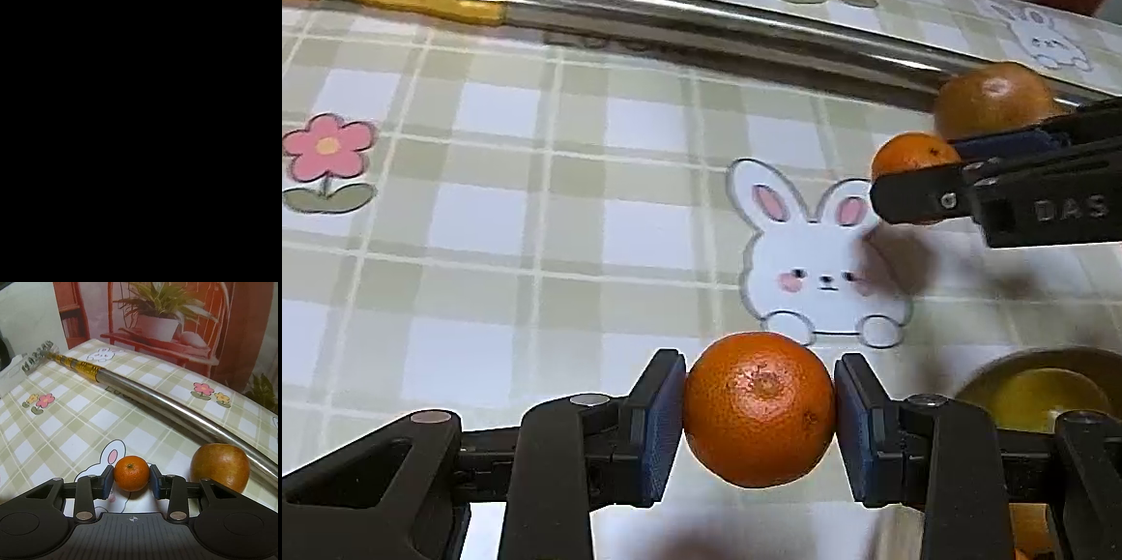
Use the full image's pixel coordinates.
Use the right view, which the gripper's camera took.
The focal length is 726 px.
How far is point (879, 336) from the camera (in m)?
0.26
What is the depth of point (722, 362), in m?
0.13
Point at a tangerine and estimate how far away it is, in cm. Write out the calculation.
Pixel: (761, 421)
Edge pixels: (759, 332), (759, 488)
Size in pixels = 488 - 332 = 156 px
Real size: about 2.9 cm
Distance = focal length * real size / size in pixels = 726 * 2.9 / 156 = 13.5 cm
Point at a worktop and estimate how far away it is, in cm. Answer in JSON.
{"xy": [432, 221], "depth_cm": 23.4}
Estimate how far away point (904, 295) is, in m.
0.28
